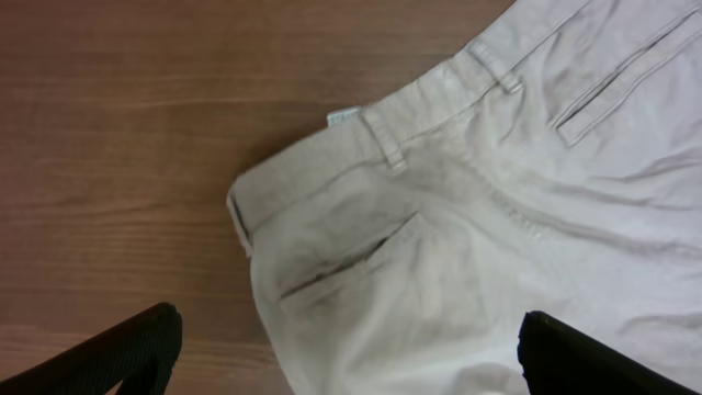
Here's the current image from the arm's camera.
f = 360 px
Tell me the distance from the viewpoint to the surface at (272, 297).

31 centimetres

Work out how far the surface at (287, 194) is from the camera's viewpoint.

30 centimetres

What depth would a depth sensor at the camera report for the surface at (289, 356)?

31 centimetres

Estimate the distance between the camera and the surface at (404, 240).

30 centimetres

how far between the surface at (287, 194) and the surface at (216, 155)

7 centimetres

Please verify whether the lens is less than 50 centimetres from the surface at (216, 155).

yep

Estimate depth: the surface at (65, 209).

31 centimetres

